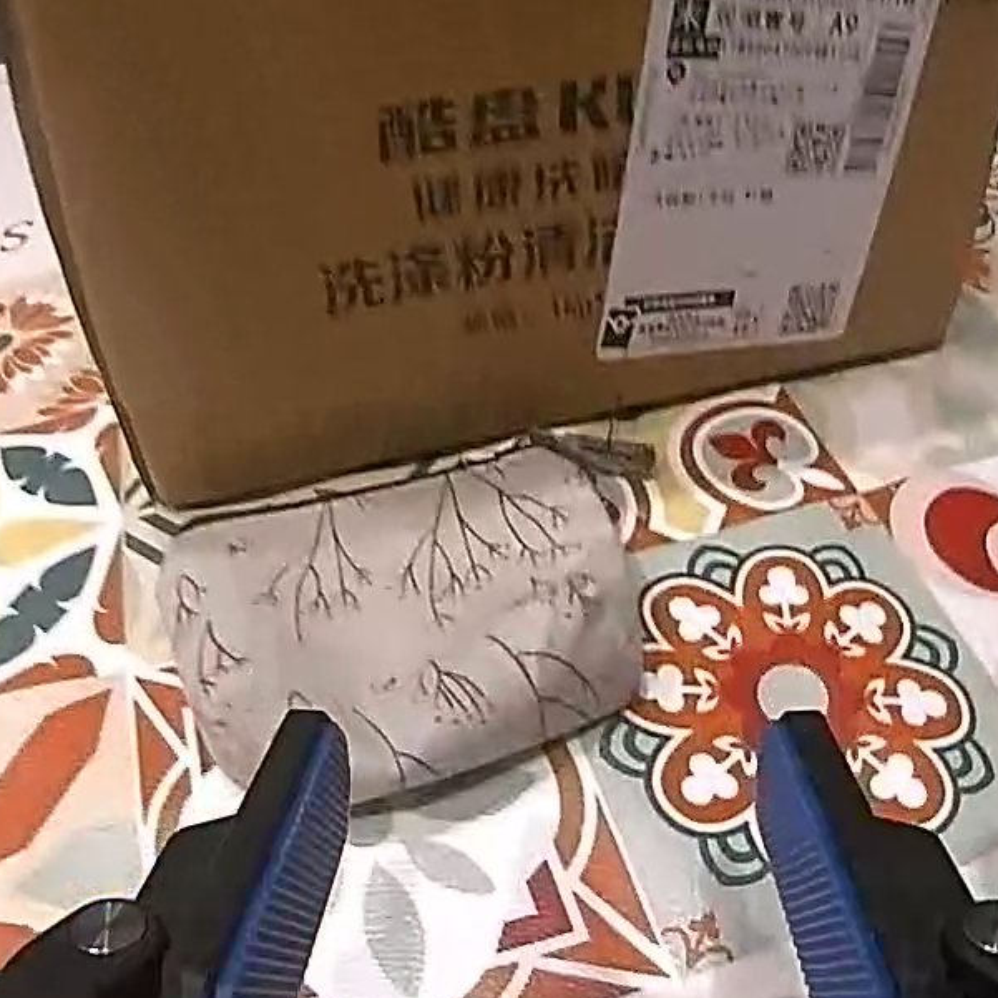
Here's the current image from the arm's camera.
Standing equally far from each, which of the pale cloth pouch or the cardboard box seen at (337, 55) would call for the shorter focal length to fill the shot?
The cardboard box.
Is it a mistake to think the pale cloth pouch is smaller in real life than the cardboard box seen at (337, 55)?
No.
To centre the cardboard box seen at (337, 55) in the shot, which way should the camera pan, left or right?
Left.
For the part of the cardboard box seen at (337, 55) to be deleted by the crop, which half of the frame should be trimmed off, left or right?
Left.
